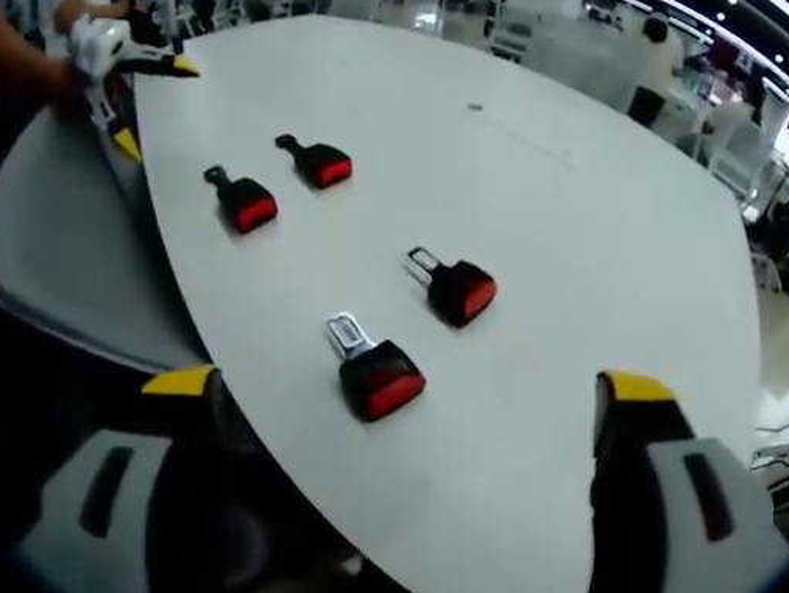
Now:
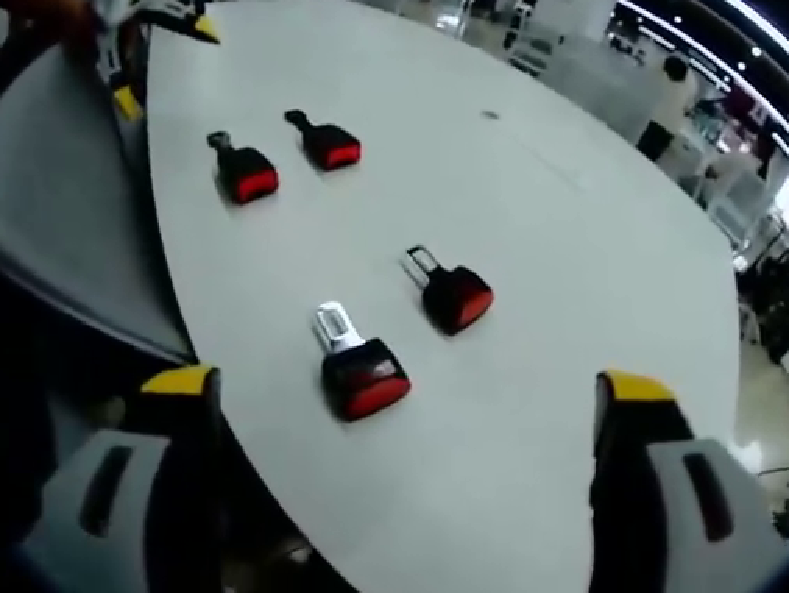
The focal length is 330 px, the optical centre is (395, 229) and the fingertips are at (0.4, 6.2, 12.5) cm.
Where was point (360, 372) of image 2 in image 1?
[376, 374]
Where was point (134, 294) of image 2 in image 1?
[156, 330]
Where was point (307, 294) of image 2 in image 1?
[318, 307]
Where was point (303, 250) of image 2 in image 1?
[308, 267]
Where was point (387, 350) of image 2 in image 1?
[399, 350]
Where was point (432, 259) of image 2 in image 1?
[433, 258]
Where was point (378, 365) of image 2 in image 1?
[392, 366]
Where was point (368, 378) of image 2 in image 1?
[384, 379]
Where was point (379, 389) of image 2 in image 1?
[396, 388]
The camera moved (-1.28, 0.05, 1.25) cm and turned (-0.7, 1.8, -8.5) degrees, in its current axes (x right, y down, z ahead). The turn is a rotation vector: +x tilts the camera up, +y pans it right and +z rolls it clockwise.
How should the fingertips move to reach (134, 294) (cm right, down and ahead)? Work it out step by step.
In image 1: (156, 330)
Lens distortion: too large to triangulate
Depth by eye ≈ 18.9 cm
Right of the camera ≈ -19.8 cm
Down from the camera ≈ 5.0 cm
Offset = (right, down, depth) - fingertips = (-19.8, 5.0, 18.9) - (0.4, 6.2, 12.5) = (-20.2, -1.2, 6.4) cm
If I closed now, would that point be between the fingertips? no
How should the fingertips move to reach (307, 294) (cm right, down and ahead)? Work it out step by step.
In image 1: (318, 307)
Lens distortion: too large to triangulate
Depth by eye ≈ 26.1 cm
Right of the camera ≈ -7.2 cm
Down from the camera ≈ 5.4 cm
Offset = (right, down, depth) - fingertips = (-7.2, 5.4, 26.1) - (0.4, 6.2, 12.5) = (-7.6, -0.8, 13.6) cm
If I closed now, would that point be between the fingertips? no
